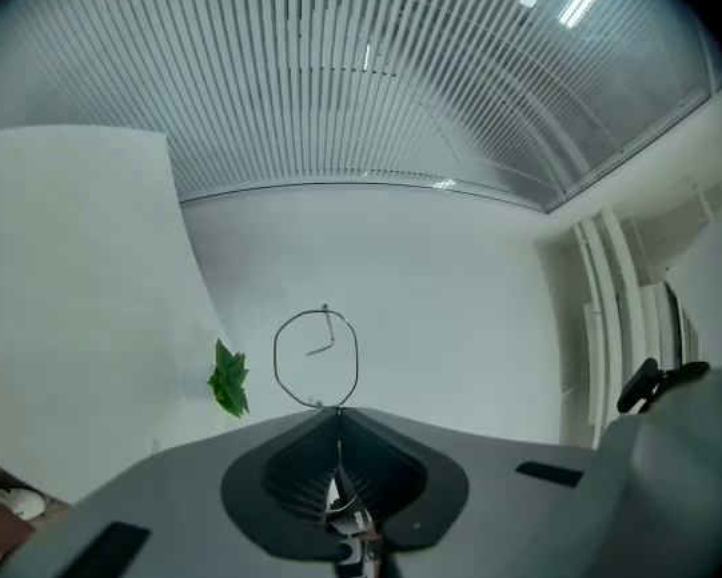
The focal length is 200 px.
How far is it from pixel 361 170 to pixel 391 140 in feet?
0.462

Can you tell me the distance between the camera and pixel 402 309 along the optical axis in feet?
2.657

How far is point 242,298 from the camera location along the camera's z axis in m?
0.693

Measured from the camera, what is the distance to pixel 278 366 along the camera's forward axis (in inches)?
26.96

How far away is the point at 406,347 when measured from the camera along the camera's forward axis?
784mm

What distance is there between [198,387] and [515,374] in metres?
1.300

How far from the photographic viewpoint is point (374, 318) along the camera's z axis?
0.782 metres

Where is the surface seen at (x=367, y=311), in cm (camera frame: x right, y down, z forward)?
(2.7, 8.8, 78.2)

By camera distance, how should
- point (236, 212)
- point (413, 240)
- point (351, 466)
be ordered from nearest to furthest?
point (351, 466)
point (236, 212)
point (413, 240)

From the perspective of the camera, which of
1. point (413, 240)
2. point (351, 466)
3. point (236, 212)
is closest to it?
point (351, 466)

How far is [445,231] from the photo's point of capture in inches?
32.79

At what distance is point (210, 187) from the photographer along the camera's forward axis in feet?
1.721

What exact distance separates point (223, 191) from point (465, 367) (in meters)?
1.164

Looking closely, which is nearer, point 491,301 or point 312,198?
point 312,198

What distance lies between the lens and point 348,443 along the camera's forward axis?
0.085 metres

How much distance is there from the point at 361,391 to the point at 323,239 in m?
0.598

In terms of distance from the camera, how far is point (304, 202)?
0.653m

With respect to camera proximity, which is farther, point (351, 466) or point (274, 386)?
point (274, 386)

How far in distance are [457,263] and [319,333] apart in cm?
68.2

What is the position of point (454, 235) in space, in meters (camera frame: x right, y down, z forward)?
(0.414, -0.240, 0.853)

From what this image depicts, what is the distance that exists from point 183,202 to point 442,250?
102.7cm

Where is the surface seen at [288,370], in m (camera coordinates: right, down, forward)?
(-0.270, 0.306, 0.690)

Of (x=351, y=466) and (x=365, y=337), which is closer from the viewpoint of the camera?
(x=351, y=466)
